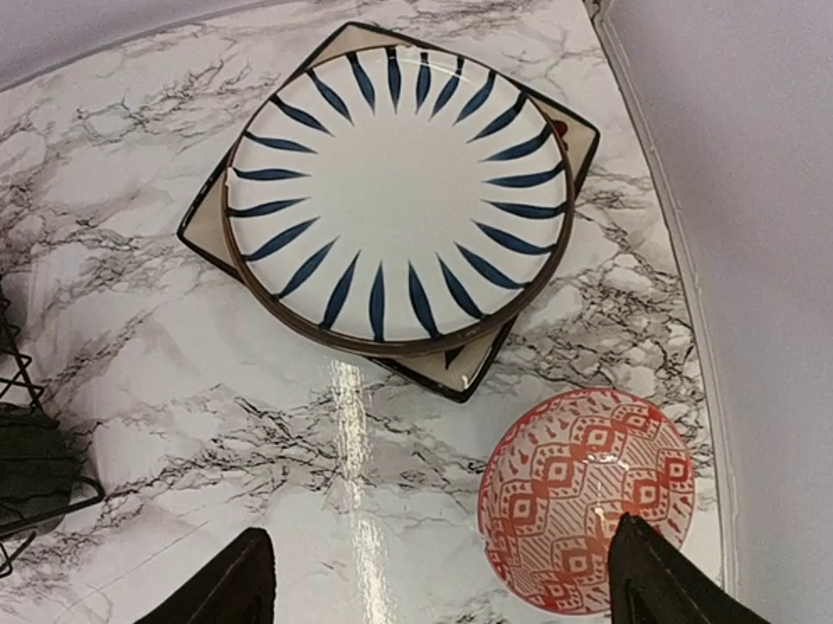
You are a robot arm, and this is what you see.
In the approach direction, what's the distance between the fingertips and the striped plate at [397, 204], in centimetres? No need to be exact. Approx. 21 cm.
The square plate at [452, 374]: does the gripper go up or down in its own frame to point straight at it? Go down.
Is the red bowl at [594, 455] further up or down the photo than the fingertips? In the photo, the red bowl at [594, 455] appears further up.
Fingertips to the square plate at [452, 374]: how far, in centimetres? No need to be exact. I'd put it at 17 cm.
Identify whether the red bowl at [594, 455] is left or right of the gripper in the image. Right, I think.
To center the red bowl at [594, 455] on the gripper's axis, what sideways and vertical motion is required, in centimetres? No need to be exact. Go 9 cm to the right and 10 cm down.
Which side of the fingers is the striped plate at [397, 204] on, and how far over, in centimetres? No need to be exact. 2 cm to the left.
